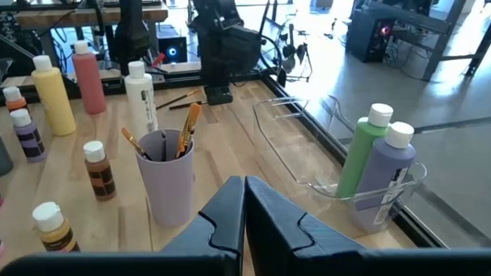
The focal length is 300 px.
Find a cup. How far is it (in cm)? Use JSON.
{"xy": [166, 175], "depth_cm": 37.7}
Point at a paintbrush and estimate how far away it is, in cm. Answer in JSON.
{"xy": [187, 132], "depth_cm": 38.6}
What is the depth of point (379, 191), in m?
0.38
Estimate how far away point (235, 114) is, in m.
0.71
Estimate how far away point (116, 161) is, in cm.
56.1
